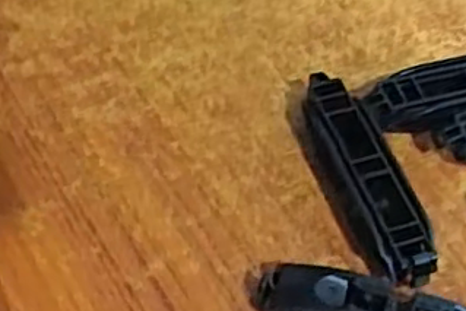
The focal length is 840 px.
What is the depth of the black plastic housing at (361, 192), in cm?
27.5
